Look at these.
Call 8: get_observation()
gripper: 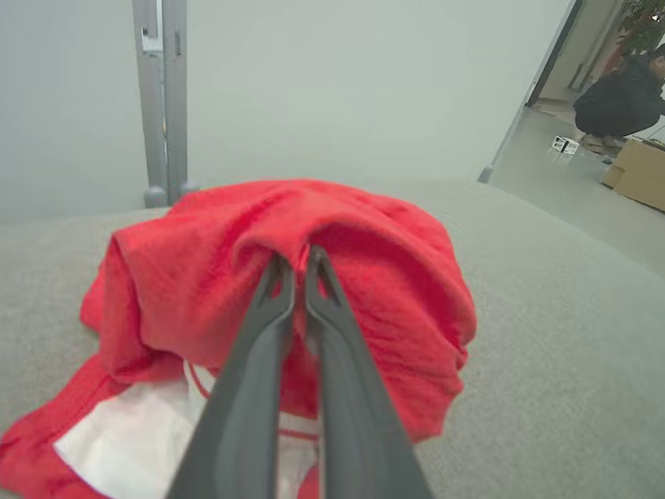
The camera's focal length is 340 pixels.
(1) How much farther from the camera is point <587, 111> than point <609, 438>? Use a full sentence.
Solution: From the camera, point <587, 111> is more distant than point <609, 438> by 2677 mm.
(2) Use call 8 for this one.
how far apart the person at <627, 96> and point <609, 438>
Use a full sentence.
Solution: A string stretched from the person at <627, 96> to point <609, 438> would measure 3331 mm.
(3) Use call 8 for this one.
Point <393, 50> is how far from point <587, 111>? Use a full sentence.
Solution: The real-world distance between point <587, 111> and point <393, 50> is approximately 3038 mm.
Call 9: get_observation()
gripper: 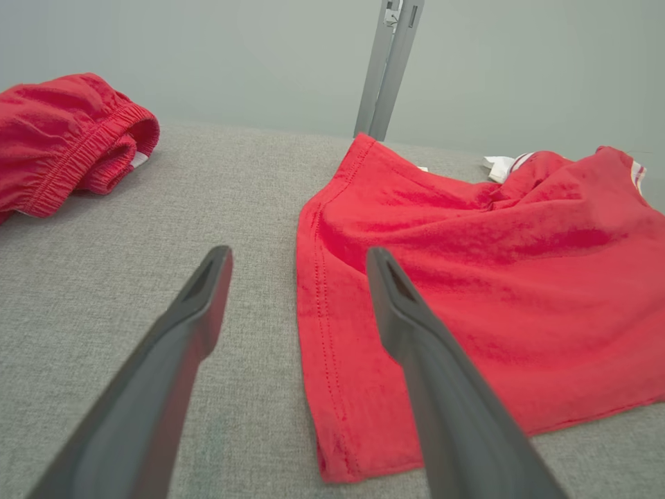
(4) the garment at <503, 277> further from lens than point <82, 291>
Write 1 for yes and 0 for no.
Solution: 1
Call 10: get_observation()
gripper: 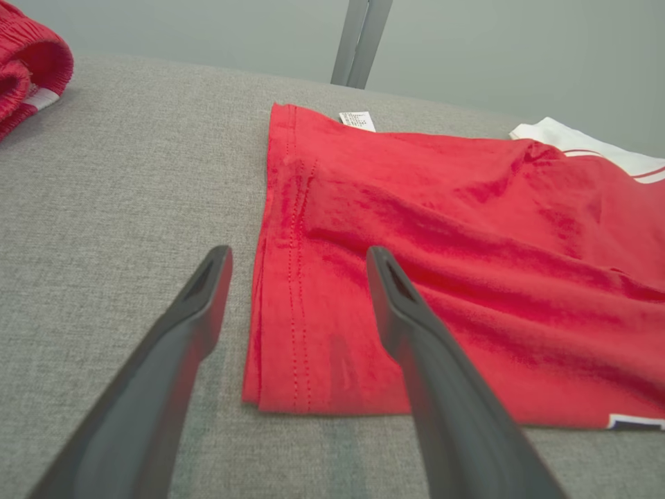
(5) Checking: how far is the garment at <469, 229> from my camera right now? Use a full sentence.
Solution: The distance from the camera to the garment at <469, 229> is 186 mm.
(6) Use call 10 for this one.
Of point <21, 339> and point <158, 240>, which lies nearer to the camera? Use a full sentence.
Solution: Weighing point <21, 339> against point <158, 240> for camera distance, the nearer is point <21, 339>.
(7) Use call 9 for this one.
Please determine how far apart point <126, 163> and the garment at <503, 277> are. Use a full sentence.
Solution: Going straight from point <126, 163> to the garment at <503, 277> covers 287 mm.
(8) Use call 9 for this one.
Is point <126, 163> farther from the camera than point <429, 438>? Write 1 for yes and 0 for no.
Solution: 1
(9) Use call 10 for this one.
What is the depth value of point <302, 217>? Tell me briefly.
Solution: Point <302, 217> is at a depth of 173 mm.
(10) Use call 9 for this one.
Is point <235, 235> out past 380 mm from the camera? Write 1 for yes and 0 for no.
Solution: 0
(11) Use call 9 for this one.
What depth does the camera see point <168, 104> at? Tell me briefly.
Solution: The range from the camera to point <168, 104> is 654 mm.
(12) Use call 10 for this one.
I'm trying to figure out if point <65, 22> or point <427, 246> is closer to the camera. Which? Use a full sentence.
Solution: Between point <65, 22> and point <427, 246>, the one more in the foreground is point <427, 246>.
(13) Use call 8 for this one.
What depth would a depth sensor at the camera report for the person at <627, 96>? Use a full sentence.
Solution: The person at <627, 96> has a depth from the camera of 2619 mm.
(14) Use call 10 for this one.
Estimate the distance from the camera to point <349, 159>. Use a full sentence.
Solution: The estimated depth of point <349, 159> from the camera is 219 mm.
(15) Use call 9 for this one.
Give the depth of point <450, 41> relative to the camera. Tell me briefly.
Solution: The z-distance from the camera to point <450, 41> is 653 mm.
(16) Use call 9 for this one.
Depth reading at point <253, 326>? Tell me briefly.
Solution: Point <253, 326> sits 188 mm from the camera.
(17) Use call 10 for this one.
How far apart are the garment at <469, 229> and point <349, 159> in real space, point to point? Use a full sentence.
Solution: The actual distance between the garment at <469, 229> and point <349, 159> is close to 83 mm.
